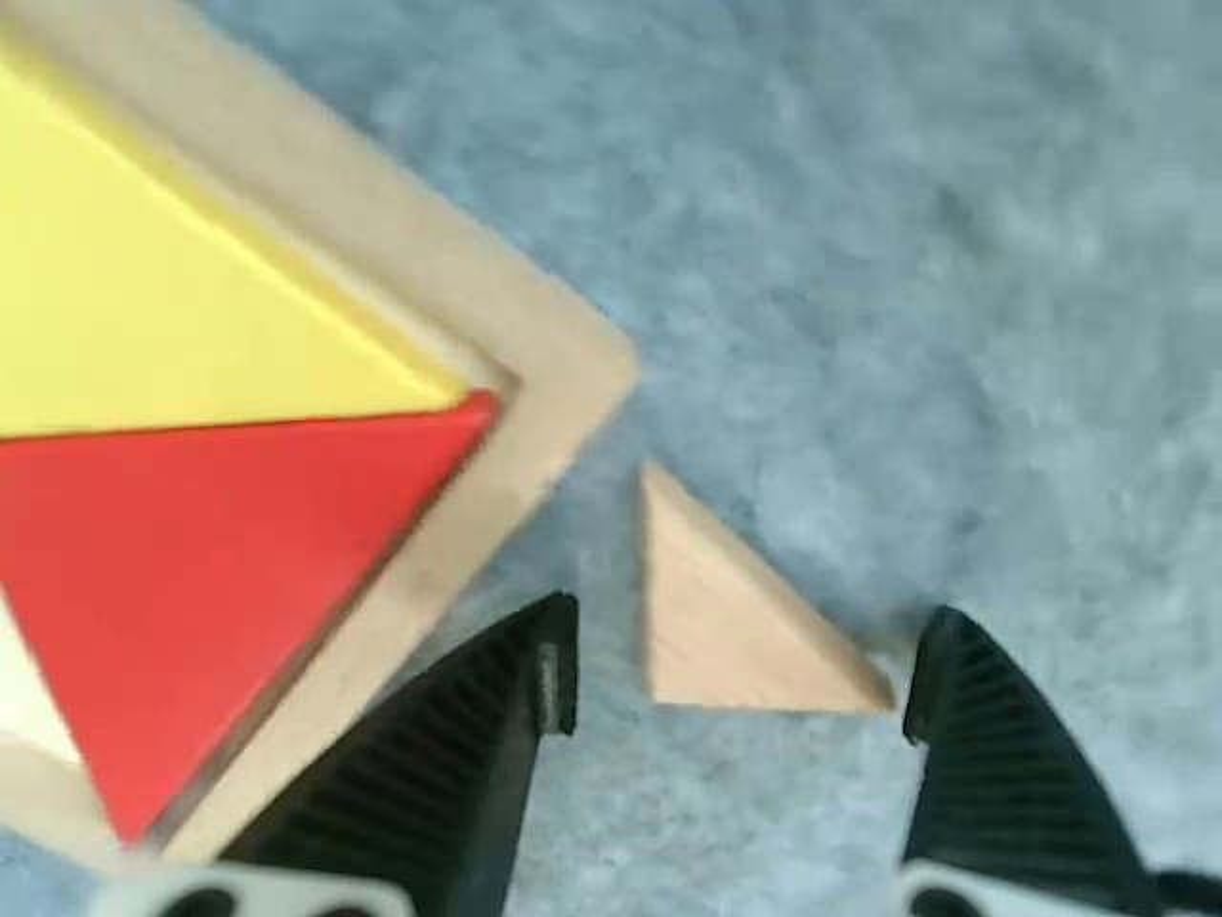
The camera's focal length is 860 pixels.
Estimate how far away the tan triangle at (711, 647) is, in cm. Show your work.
True size ≈ 2.4 cm
Edge pixels: (662, 702), (779, 575)
Size in pixels = sqrt((779 - 662)^2 + (702 - 575)^2) = 173 px
Depth = focal length * true size / size in pixels = 860 * 2.4 / 173 = 11.9 cm
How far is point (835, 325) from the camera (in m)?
0.100
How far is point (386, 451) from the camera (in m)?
0.102
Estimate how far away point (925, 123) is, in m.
0.090
